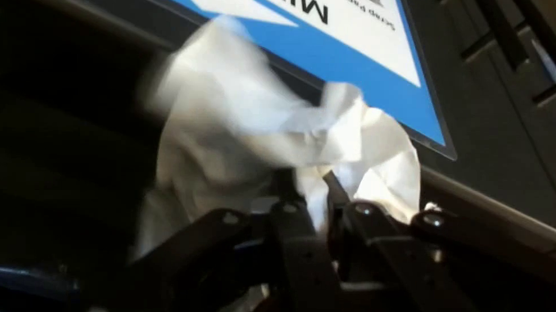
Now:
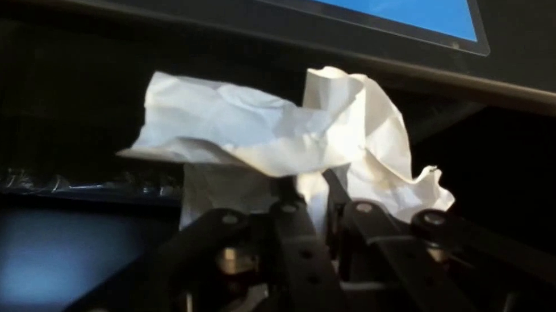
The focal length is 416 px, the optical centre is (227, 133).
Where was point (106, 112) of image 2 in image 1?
[55, 192]
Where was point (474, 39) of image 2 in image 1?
[443, 144]
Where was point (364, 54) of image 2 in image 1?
hidden
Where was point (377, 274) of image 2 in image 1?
on the gripper
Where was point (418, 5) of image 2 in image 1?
[393, 101]
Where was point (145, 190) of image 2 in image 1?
[75, 286]
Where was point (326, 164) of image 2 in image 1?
moved
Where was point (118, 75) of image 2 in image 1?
[79, 157]
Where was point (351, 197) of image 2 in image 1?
moved
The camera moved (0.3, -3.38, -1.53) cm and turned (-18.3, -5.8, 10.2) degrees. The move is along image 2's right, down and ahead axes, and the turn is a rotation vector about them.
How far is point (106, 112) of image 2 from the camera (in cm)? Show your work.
Match in image 1: (55, 192)
Lens distortion: small
With the camera's turn undone = (55, 192) rotated by (18.3, 5.8, -10.2) degrees = (104, 84)
Parallax in y = 84 - 112 = -28 px
Pixels from centre = 84 - 133 = -49 px
Depth = (focal length * move down - pixels from centre * move ahead) / parallax = (416 * (-3.38) - (-49) * (-1.53)) / (-28) = (-1406.08 - 74.97) / (-28) = -1481.05 / (-28) = 52.9 cm
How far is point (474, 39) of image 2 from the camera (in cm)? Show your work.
Match in image 1: (443, 144)
Lens distortion: small
With the camera's turn undone = (443, 144) rotated by (18.3, 5.8, -10.2) degrees = (501, -44)
Parallax in y = -44 - 39 = -83 px
Pixels from centre = -44 - 133 = -177 px
Depth = (focal length * move down - pixels from centre * move ahead) / parallax = (416 * (-3.38) - (-177) * (-1.53)) / (-83) = (-1406.08 - 270.81) / (-83) = -1676.89 / (-83) = 20.2 cm
